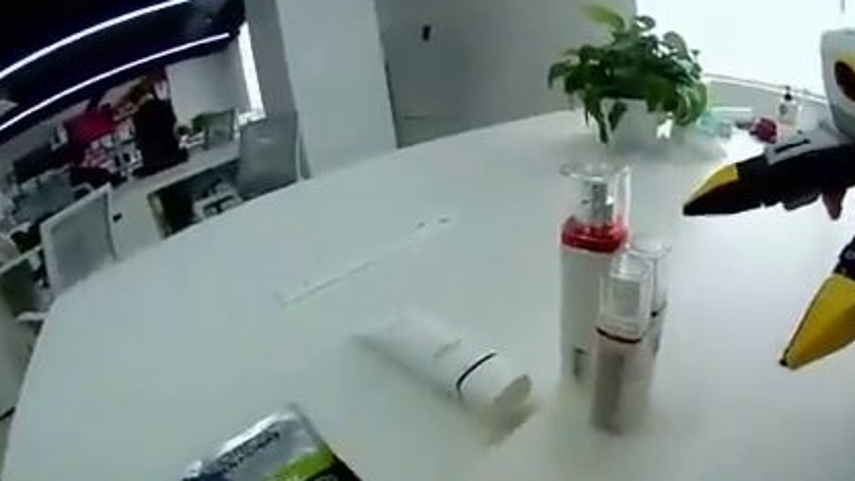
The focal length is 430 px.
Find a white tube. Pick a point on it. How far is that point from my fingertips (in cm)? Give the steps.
Where the fingertips would meet: at (442, 475), depth ~ 12.4 cm
White tube: at (422, 344), depth ~ 35.7 cm
Ahead = object depth - fingertip depth = 35.7 - 12.4 = 23.3 cm
Right of the fingertips ~ -2.1 cm
Down from the fingertips ~ -2.1 cm
Total distance = sqrt(ahead**2 + right**2 + down**2) = sqrt(23.3**2 + (-2.1)**2 + (-2.1)**2) = 23.5 cm
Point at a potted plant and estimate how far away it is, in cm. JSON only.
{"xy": [632, 81], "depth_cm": 80.2}
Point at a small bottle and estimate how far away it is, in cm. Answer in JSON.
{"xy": [621, 360], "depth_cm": 24.0}
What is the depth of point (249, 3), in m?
2.304
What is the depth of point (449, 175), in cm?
86.8
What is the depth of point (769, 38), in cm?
142.5
